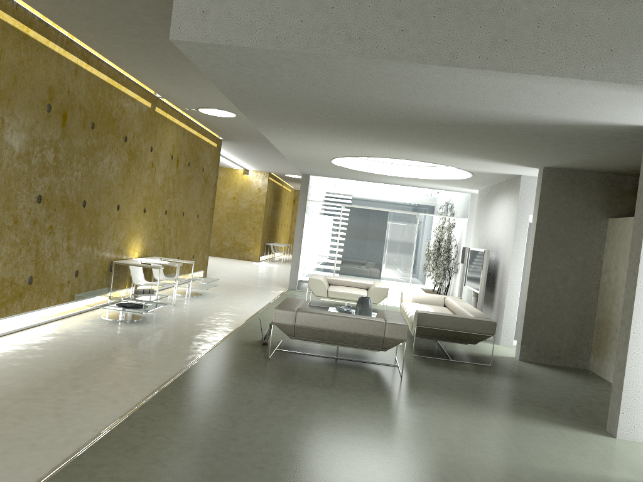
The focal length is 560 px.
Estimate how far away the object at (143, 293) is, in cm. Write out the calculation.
Edge pixels: (133, 293), (155, 291)
True size ~ 29.9 cm
Size in pixels = sqrt((155 - 133)**2 + (293 - 291)**2) = 22 px
Distance = focal length * true size / size in pixels = 560 * 29.9 / 22 = 761.1 cm
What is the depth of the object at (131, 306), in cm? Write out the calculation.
Edge pixels: (116, 304), (143, 306)
True size ~ 36.5 cm
Size in pixels = sqrt((143 - 116)**2 + (306 - 304)**2) = 27 px
Distance = focal length * true size / size in pixels = 560 * 36.5 / 27 = 757.0 cm
